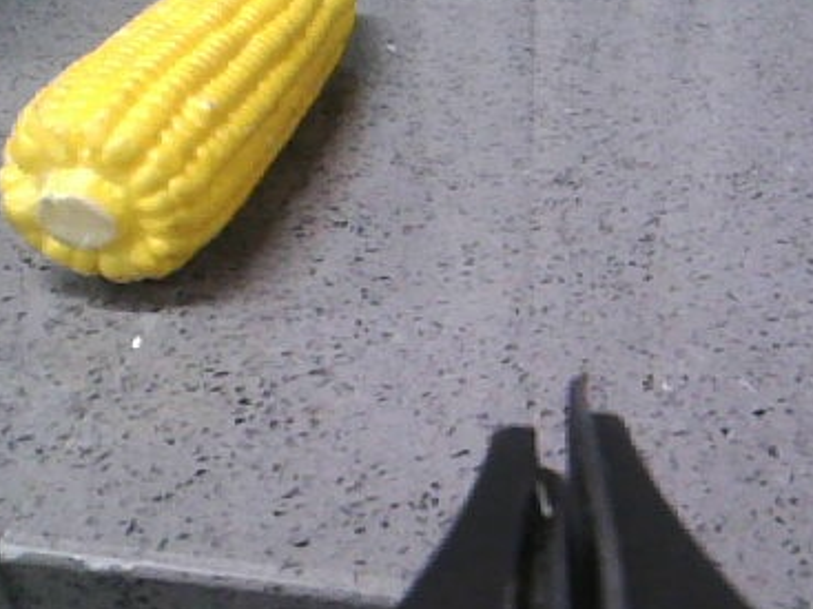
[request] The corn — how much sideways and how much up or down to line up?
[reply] Left 9cm and up 0cm
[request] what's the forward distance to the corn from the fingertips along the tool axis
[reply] ~14cm
